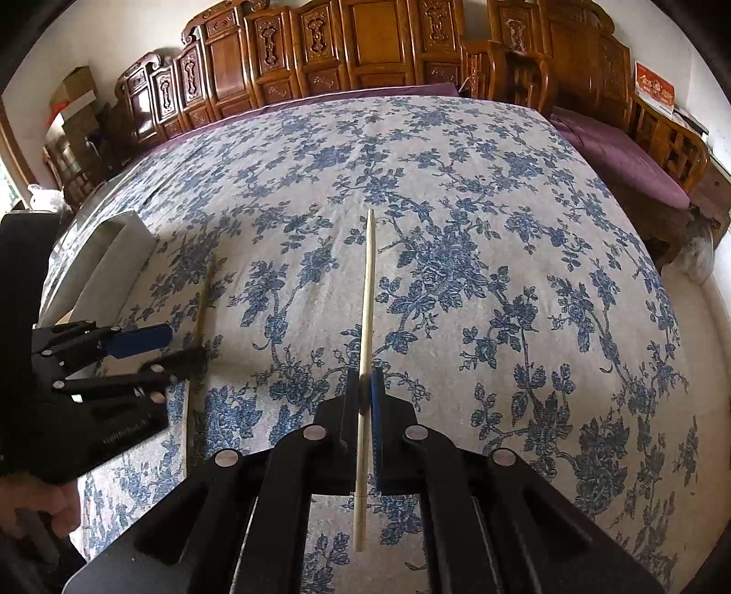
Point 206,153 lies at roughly 42 cm from the camera.
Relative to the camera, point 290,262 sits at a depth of 21 cm.
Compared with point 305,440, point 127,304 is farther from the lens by 15 cm.
